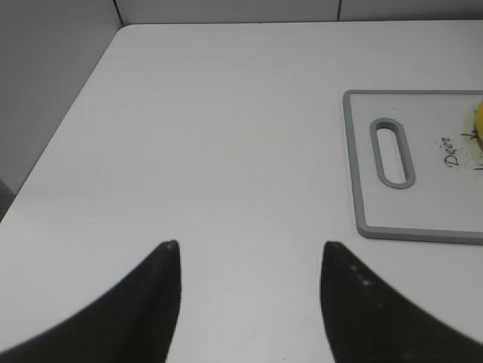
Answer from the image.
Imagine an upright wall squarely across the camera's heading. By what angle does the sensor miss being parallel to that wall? 51 deg
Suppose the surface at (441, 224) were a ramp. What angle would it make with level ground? 0 deg
